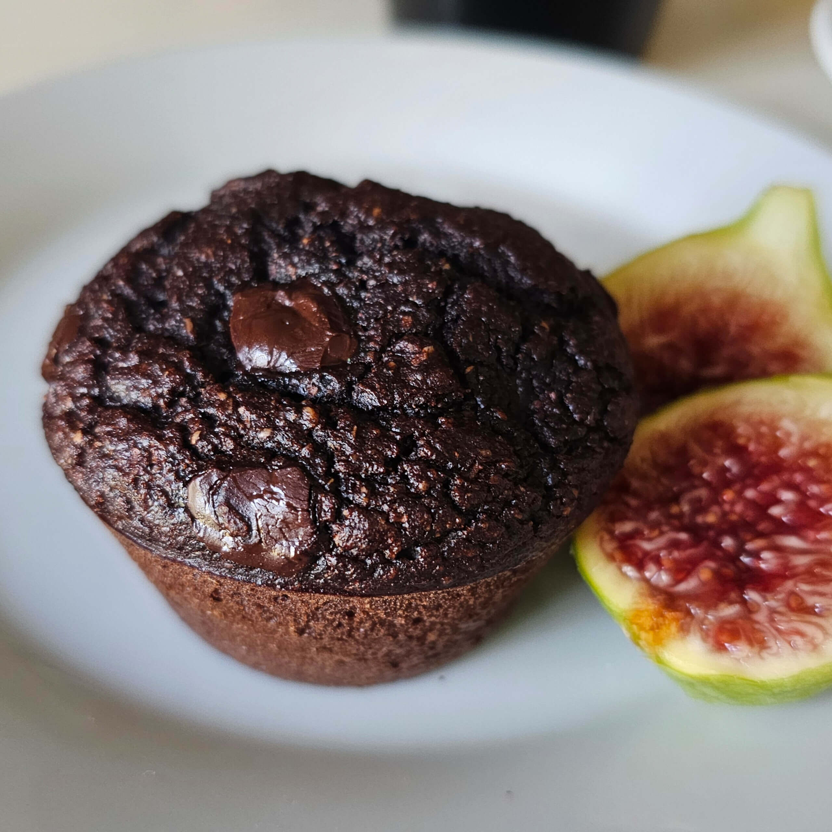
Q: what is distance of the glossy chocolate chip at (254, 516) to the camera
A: Roughly 125 millimeters
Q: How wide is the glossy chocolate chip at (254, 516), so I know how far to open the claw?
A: Roughly 15 millimeters
